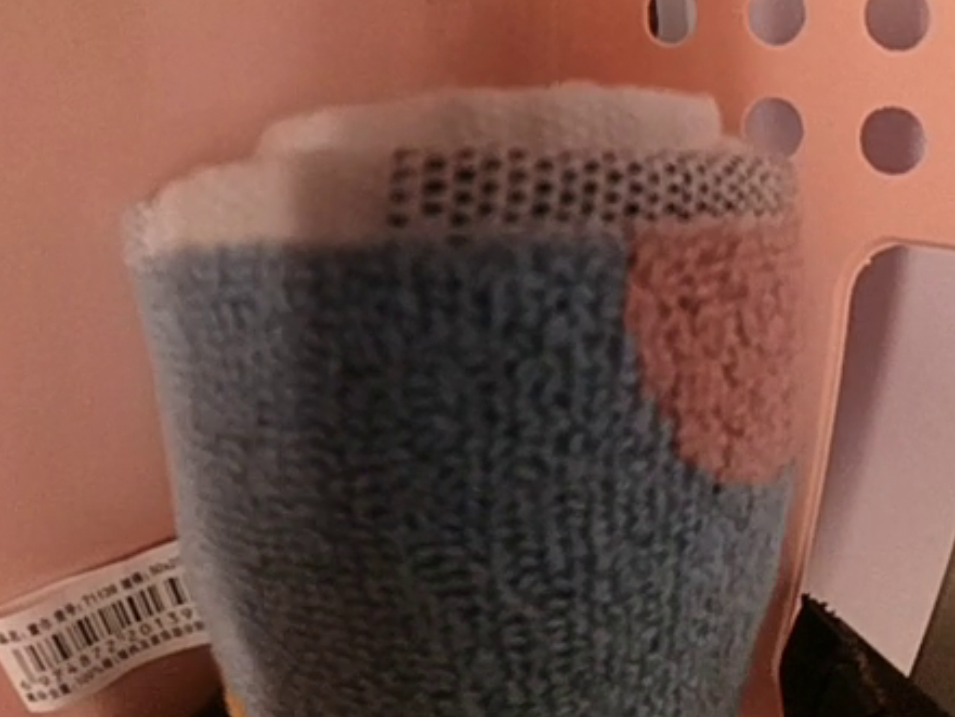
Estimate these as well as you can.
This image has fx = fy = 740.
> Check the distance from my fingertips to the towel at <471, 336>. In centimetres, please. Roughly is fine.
Approximately 7 centimetres.
